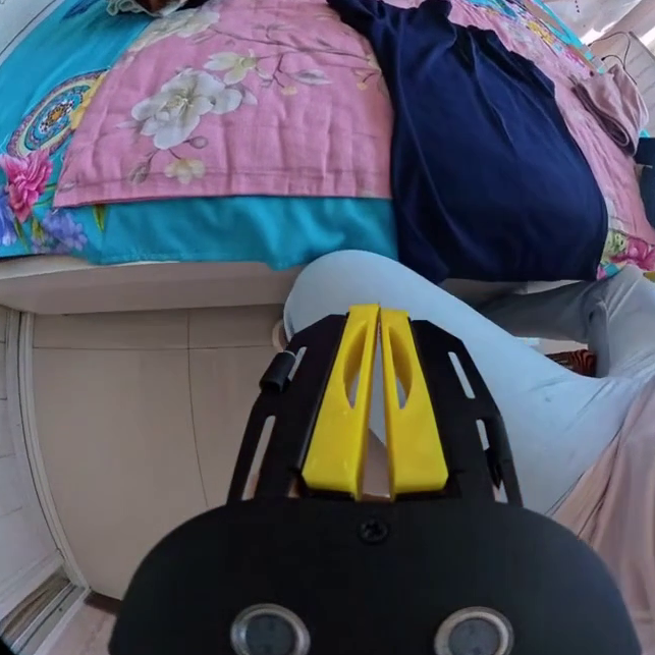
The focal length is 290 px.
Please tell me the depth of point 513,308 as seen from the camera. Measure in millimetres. The camera is 697 mm from point 513,308.
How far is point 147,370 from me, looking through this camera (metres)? Somewhere near 0.865 m.
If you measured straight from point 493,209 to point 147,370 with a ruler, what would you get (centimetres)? Approximately 104.6 cm.
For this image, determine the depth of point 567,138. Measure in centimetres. About 40.9 cm from the camera.
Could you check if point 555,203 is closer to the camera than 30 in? yes
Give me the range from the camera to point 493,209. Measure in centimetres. 36.9 cm or so.
